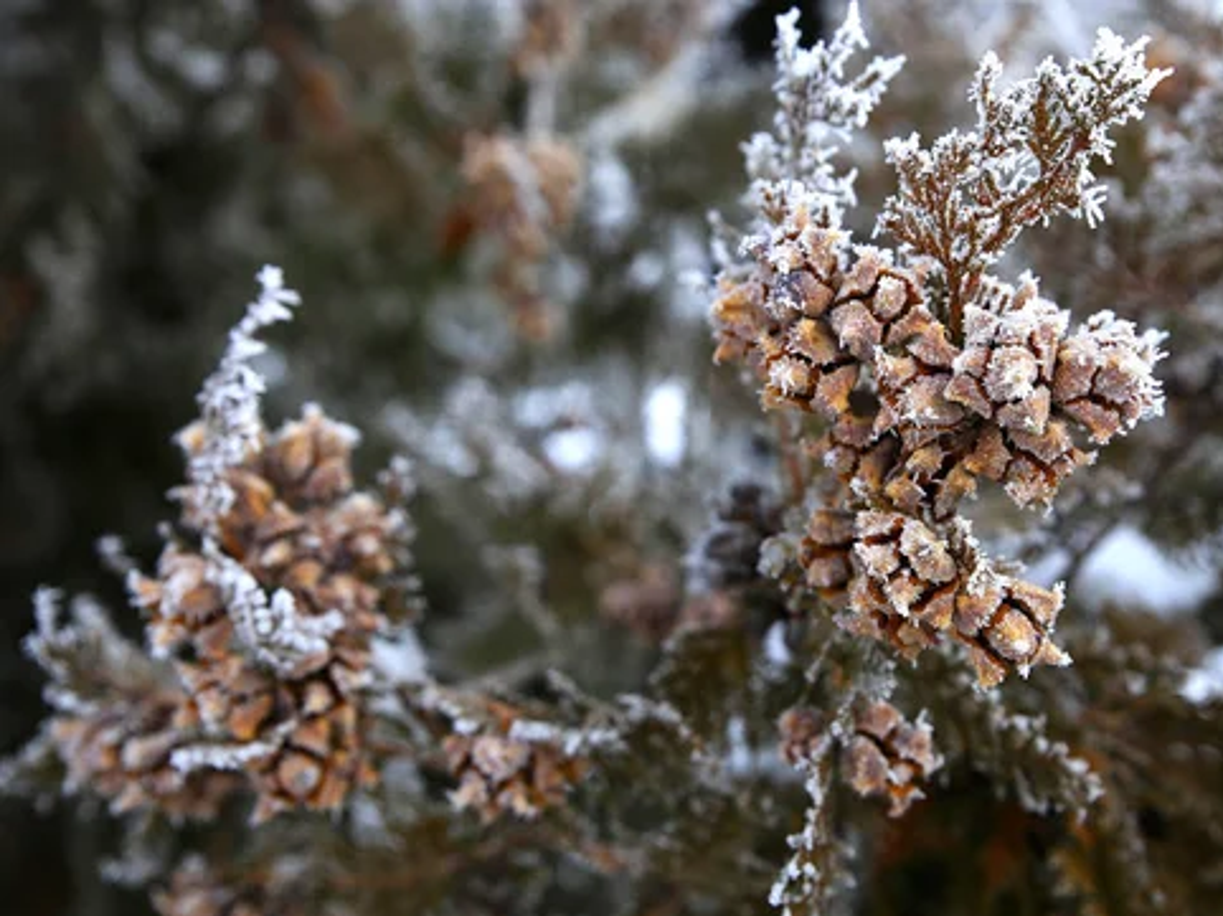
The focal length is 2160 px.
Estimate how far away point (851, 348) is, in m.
0.305
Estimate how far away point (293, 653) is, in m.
0.354
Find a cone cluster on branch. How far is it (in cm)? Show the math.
Pixel: (929, 353)
Edges: (853, 24), (985, 683)
Span in the image = √((985 - 853)² + (683 - 24)²) = 672 px
Actual span ≈ 9.5 cm
Distance from the camera = focal length × actual span / span in the image = 2160 × 9.5 / 672 = 30.5 cm
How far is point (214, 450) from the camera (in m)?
0.357
